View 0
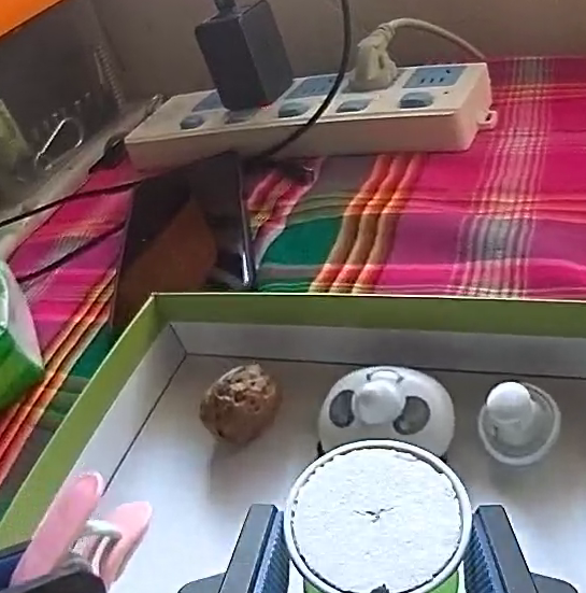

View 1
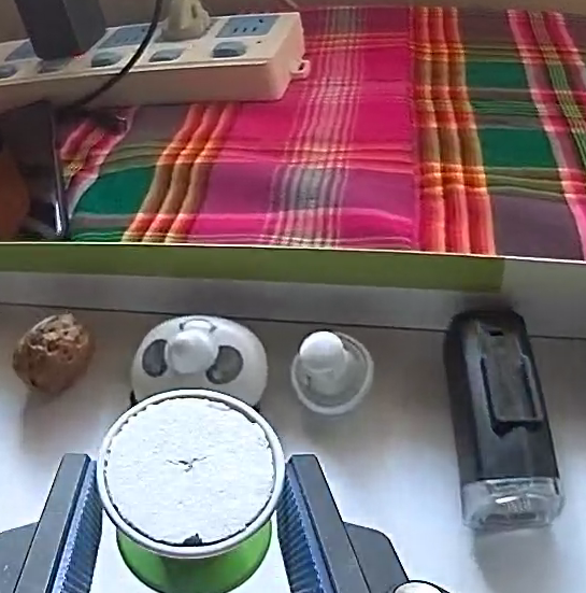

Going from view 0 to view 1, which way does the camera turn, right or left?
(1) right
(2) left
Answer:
1
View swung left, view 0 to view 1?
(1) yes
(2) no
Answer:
2
